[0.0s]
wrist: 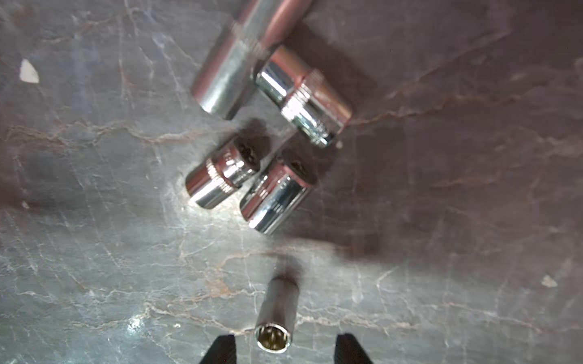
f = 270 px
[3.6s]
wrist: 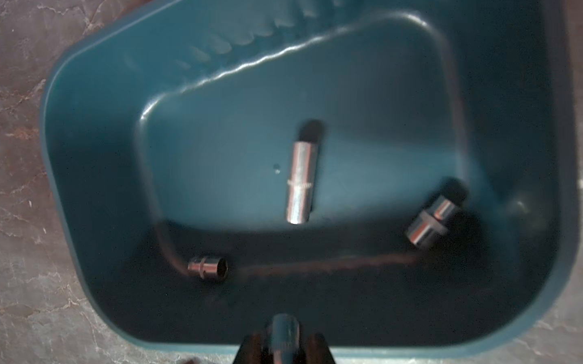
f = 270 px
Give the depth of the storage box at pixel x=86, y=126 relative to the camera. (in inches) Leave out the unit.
6.9
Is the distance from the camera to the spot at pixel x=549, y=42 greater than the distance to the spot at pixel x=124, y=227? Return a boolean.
False
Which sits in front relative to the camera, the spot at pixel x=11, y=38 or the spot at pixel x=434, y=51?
spot at pixel x=434, y=51
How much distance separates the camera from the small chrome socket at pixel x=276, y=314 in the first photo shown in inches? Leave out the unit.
4.3
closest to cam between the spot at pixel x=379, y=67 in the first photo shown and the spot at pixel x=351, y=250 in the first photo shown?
spot at pixel x=379, y=67 in the first photo shown
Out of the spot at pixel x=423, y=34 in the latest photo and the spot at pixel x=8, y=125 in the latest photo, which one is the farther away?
spot at pixel x=8, y=125 in the latest photo
